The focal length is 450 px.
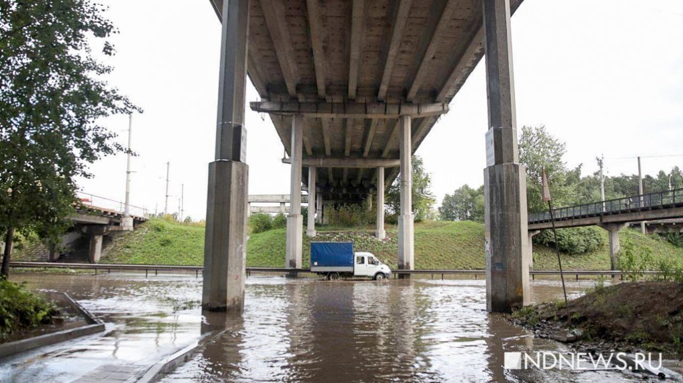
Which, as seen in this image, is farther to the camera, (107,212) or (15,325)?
(107,212)

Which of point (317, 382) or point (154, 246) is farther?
point (154, 246)

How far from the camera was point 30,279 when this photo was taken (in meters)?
25.6

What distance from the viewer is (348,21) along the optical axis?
24.8 metres

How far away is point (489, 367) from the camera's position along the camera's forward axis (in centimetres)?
668

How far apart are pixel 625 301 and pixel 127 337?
9.75 meters

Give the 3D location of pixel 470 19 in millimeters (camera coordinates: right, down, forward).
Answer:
(6867, -9139, 23953)

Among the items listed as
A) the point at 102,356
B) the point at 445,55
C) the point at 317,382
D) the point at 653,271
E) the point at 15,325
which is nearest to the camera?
the point at 317,382

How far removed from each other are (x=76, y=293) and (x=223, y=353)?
14188mm

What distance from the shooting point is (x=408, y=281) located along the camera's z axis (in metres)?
29.8

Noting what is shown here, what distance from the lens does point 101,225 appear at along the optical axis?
1629 inches

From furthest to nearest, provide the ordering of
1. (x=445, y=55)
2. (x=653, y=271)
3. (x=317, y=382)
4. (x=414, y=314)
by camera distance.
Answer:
1. (x=445, y=55)
2. (x=414, y=314)
3. (x=653, y=271)
4. (x=317, y=382)

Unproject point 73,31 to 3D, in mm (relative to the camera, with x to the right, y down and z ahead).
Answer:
(-5475, -3279, 9203)

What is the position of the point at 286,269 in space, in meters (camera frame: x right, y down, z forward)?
(-3.87, 5.47, 31.69)

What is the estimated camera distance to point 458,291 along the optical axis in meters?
21.7

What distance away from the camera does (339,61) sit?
29844 mm

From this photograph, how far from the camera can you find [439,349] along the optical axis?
812cm

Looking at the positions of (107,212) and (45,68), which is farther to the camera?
(107,212)

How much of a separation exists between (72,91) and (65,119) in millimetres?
829

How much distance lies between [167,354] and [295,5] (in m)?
20.1

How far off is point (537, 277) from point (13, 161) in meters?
35.0

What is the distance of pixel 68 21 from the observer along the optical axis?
8727 mm

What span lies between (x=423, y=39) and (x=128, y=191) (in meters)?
31.2
